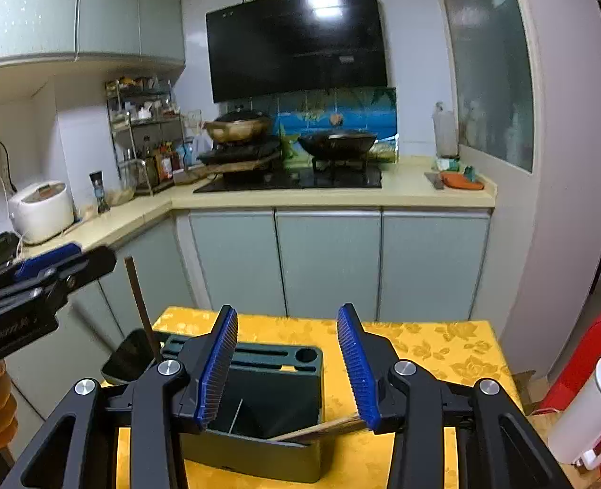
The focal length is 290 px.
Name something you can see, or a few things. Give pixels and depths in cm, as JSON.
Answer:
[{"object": "yellow tabletop", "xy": [432, 349], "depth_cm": 42.7}]

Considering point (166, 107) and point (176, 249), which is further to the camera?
point (166, 107)

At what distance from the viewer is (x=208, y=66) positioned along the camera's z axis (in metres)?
1.341

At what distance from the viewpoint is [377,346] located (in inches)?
3.64

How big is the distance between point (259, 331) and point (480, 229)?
30.97 inches

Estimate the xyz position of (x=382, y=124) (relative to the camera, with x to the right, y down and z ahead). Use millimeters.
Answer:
(404, -578, 1294)

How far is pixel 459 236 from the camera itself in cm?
87.8

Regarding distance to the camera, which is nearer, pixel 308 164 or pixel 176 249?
pixel 176 249

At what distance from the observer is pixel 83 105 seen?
93.0 centimetres

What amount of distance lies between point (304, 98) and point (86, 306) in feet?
4.264

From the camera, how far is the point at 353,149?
1059mm

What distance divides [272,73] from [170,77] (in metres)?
0.656

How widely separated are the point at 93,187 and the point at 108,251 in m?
1.235

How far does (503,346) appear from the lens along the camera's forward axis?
2.281ft

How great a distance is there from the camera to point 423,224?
894 mm

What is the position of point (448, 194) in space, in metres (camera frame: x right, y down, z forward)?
(0.481, -0.161, 0.850)

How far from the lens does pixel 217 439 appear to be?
0.220m

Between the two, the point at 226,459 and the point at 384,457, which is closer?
the point at 226,459
